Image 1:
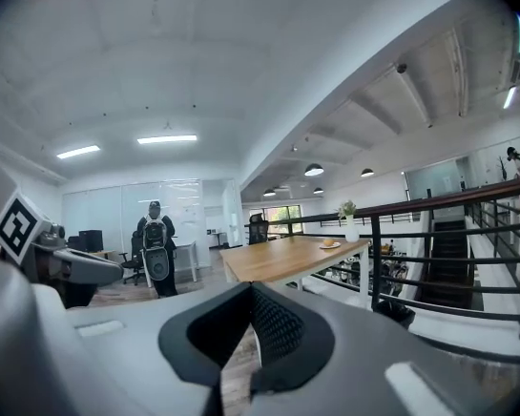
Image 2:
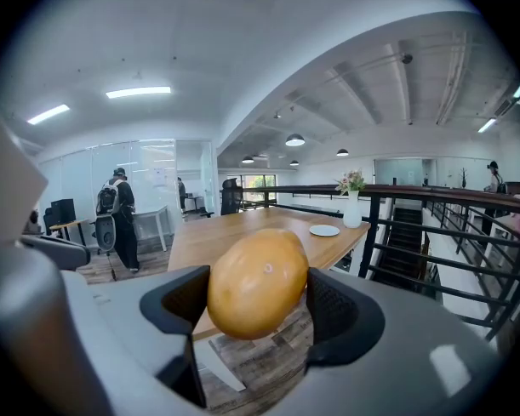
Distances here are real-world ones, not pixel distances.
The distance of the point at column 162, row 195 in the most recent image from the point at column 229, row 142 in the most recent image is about 7.0 ft.
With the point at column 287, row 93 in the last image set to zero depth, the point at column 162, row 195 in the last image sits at 4.9 ft.
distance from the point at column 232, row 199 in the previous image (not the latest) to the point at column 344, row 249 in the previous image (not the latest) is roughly 12.3 ft
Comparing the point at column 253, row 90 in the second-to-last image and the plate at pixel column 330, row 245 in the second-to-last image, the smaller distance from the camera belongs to the plate at pixel column 330, row 245 in the second-to-last image.
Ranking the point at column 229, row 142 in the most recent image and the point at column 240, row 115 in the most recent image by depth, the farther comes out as the point at column 229, row 142 in the most recent image.
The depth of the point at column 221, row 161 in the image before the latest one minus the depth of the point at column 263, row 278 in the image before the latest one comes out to 11.4 ft.
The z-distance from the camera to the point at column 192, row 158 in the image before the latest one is 12.5 ft.
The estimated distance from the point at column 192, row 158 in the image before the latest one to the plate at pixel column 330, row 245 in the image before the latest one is 13.5 ft.
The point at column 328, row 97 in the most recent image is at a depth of 9.1 ft.
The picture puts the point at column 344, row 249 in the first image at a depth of 2.8 ft.
